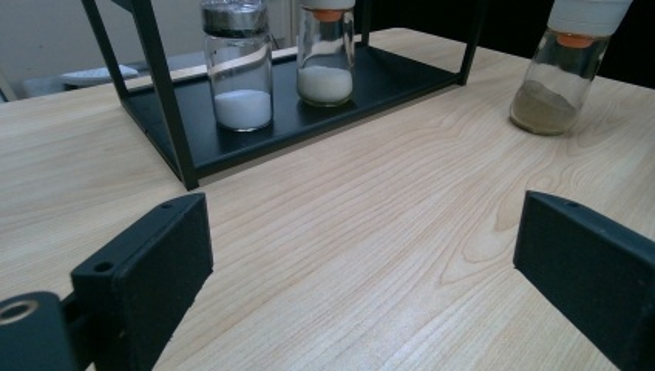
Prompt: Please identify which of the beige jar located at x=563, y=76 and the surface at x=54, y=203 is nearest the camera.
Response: the surface at x=54, y=203

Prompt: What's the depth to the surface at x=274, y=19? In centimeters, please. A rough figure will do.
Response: It's about 176 centimeters away.

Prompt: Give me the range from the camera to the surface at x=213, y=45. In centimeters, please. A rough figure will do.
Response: Depth: 31 centimeters.

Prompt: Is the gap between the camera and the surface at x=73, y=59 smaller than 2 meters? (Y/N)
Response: Y.

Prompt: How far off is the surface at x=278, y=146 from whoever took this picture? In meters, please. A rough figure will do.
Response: The camera is 0.34 meters from the surface at x=278, y=146.

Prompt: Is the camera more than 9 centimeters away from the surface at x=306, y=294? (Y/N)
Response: Y.

